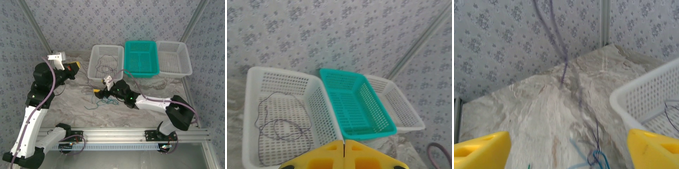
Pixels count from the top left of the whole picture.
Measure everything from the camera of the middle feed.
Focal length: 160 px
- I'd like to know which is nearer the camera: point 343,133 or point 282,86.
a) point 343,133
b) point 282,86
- a
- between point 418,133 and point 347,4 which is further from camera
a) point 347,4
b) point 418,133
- b
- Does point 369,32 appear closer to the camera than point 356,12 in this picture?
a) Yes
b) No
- b
